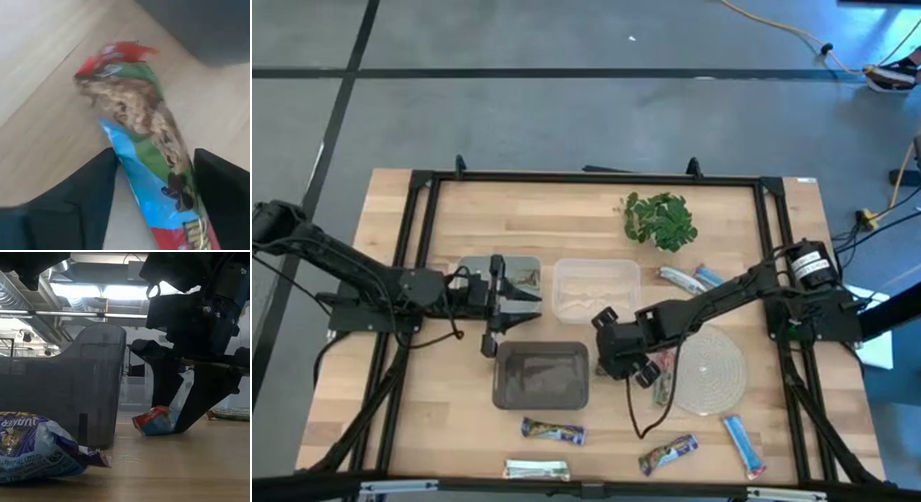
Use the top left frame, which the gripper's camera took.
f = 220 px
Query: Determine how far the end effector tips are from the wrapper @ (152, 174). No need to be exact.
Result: About 0.02m
